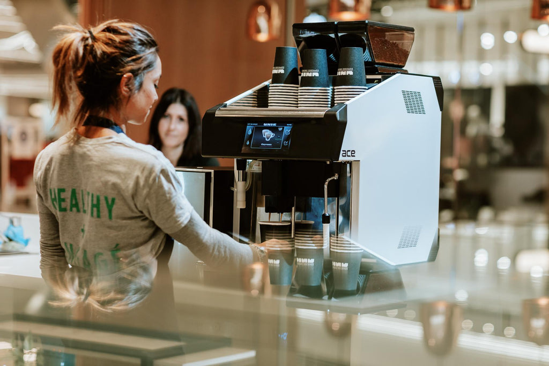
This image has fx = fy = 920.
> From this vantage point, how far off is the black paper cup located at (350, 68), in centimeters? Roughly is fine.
222 centimeters
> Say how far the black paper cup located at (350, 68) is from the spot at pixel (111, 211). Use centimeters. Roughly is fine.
71 centimeters
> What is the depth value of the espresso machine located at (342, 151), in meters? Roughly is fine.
2.14 meters
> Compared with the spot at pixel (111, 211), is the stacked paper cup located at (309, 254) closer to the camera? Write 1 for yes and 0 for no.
0
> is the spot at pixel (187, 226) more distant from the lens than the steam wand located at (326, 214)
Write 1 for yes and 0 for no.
0
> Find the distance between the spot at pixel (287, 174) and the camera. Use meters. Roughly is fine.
2.32 meters
